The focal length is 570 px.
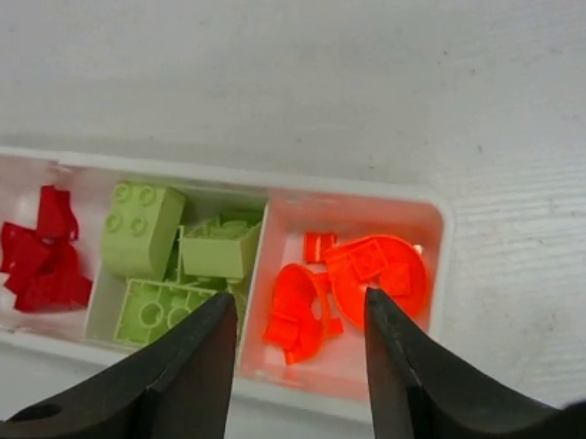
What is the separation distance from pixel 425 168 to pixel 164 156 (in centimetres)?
15.7

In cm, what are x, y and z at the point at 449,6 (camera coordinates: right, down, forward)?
(8.9, -12.1, 31.7)

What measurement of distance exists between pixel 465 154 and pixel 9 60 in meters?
0.317

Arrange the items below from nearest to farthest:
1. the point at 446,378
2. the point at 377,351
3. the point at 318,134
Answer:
1. the point at 446,378
2. the point at 377,351
3. the point at 318,134

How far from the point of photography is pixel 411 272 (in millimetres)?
268

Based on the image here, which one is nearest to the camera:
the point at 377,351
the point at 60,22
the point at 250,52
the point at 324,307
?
the point at 377,351

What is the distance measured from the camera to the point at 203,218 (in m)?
0.320

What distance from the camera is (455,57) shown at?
30.9 centimetres

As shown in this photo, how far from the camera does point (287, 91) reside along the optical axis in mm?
334

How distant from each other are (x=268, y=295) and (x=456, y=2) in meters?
0.195

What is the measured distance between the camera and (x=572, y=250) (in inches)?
10.65

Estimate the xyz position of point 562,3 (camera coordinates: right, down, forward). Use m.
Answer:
(0.146, -0.117, 0.299)

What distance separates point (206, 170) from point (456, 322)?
0.474ft

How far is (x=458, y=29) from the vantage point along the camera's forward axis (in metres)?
0.313

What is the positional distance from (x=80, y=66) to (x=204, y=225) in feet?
0.547

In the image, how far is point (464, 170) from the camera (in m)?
0.294

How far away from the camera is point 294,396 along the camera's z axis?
0.760 feet

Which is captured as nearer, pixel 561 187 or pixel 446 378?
pixel 446 378

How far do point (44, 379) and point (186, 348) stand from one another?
10.94 inches

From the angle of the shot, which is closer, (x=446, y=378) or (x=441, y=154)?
(x=446, y=378)

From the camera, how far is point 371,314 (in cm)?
12.3

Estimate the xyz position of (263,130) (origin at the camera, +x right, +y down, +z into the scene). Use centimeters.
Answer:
(-1.7, -5.2, 33.3)
